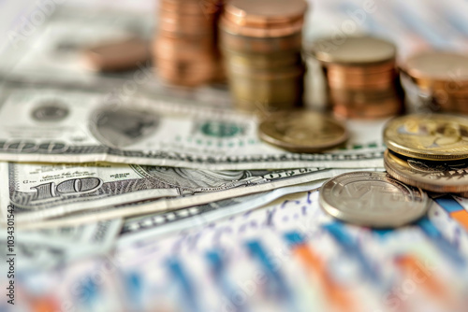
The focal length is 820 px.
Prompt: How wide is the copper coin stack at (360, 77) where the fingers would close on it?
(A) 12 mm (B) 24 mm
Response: B

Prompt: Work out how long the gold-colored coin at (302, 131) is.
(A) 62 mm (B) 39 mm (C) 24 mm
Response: C

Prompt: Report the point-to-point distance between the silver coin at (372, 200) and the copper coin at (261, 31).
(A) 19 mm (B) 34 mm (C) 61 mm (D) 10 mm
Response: C

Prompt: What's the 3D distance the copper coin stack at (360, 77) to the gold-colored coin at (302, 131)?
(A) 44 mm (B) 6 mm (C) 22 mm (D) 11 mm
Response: C

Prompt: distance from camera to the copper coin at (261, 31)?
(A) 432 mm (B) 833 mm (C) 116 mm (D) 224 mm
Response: D

